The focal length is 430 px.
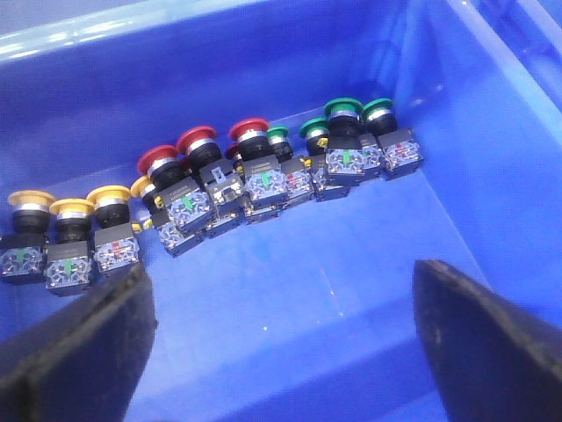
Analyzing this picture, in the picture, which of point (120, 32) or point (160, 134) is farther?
point (160, 134)

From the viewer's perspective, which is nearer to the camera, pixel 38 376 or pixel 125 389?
pixel 38 376

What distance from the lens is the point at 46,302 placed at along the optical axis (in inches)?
14.59

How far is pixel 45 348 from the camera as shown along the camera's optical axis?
6.7 cm

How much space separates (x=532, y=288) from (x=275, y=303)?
208mm

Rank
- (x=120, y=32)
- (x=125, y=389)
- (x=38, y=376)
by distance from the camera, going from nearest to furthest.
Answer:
(x=38, y=376) < (x=125, y=389) < (x=120, y=32)

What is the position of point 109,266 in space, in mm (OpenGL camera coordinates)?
(-143, -62, -359)

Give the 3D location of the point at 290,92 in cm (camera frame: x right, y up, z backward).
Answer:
(0.8, 9.8, -42.9)

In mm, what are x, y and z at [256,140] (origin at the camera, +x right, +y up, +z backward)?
(-22, 46, -383)

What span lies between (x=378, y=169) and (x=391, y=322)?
141 millimetres

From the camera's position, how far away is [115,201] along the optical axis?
0.383m

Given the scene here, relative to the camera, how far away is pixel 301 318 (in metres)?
0.378

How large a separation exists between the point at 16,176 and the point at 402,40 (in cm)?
36.7

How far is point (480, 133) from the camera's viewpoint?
33.5cm

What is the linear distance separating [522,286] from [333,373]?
170 millimetres

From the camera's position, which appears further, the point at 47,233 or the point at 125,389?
the point at 47,233

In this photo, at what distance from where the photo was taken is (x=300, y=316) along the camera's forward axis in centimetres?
37.8

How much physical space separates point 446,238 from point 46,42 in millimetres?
370

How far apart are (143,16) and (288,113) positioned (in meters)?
0.185

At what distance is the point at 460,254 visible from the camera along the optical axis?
0.407 metres

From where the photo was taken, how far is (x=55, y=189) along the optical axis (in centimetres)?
41.5

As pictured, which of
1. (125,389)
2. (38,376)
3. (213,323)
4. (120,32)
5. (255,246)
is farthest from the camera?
(255,246)

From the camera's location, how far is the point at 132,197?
0.405 metres
